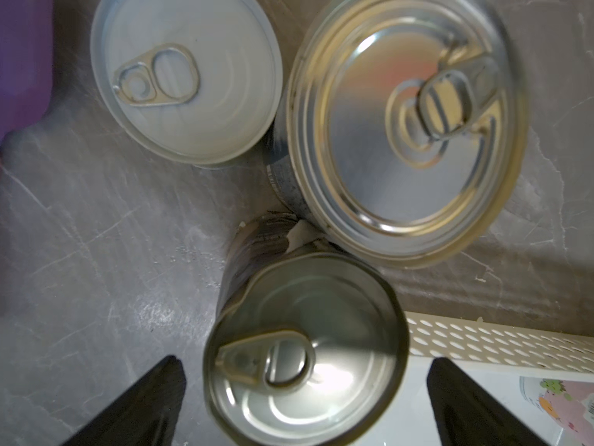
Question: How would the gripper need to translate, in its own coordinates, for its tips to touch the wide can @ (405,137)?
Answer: The fingertips need to go 35 millimetres right, 73 millimetres up and 27 millimetres forward.

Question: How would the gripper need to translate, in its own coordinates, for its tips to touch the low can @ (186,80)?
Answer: The fingertips need to go 50 millimetres left, 90 millimetres up and 63 millimetres forward.

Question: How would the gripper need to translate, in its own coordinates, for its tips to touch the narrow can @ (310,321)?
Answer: The fingertips need to go 3 millimetres right, 20 millimetres up and 3 millimetres forward.

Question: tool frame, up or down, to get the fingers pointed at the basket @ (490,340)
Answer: In the tool frame, pointing straight at the basket @ (490,340) requires the gripper to move down.

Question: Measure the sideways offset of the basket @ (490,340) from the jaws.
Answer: My estimate is 137 millimetres right.

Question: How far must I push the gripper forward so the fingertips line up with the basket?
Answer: Estimated 69 millimetres.

